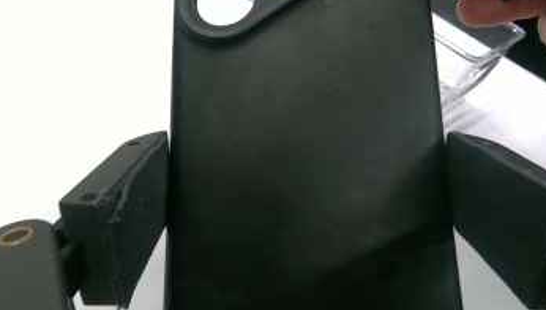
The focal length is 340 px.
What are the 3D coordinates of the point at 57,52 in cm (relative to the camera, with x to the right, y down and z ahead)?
(-15.7, -7.4, 24.4)

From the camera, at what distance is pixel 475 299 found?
19.3 centimetres

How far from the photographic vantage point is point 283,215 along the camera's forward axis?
9.1 centimetres

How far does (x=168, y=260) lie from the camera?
0.09 metres

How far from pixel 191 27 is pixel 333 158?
55mm

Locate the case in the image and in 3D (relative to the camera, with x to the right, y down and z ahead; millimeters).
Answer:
(306, 116), at (9, -11, 95)

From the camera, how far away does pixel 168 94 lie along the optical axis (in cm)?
24.3

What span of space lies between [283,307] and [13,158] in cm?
17.7

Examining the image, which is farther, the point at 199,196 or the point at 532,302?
the point at 199,196

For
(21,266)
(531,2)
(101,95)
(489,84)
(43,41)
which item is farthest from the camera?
(489,84)

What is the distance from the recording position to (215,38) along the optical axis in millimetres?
98

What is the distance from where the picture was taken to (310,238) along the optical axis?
90 millimetres

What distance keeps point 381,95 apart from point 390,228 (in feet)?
0.12

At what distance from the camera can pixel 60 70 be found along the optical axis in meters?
0.23

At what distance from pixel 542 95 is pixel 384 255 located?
15.08 inches

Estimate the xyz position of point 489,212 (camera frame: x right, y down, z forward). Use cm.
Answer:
(5.0, 1.3, 8.0)

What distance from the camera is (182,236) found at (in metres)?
0.09

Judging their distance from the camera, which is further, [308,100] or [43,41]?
[43,41]
